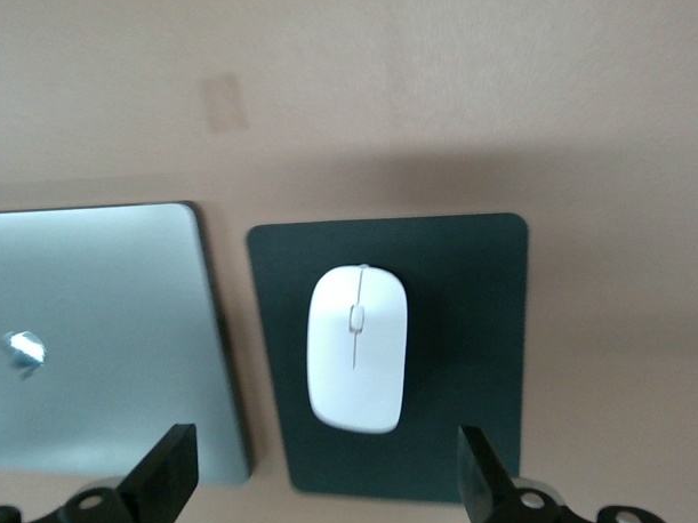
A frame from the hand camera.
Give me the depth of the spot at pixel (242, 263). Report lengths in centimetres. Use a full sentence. The spot at pixel (242, 263) lies at roughly 27cm from the camera.
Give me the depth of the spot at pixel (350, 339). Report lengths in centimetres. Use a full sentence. The spot at pixel (350, 339) lies at roughly 25cm from the camera.
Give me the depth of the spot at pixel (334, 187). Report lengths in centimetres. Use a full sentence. The spot at pixel (334, 187) lies at roughly 25cm from the camera.
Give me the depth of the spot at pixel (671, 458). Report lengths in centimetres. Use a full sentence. The spot at pixel (671, 458) lies at roughly 26cm from the camera.
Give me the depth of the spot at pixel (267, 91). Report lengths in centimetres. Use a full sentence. The spot at pixel (267, 91) lies at roughly 24cm from the camera.
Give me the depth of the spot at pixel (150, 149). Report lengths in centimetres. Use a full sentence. The spot at pixel (150, 149) lies at roughly 26cm from the camera.
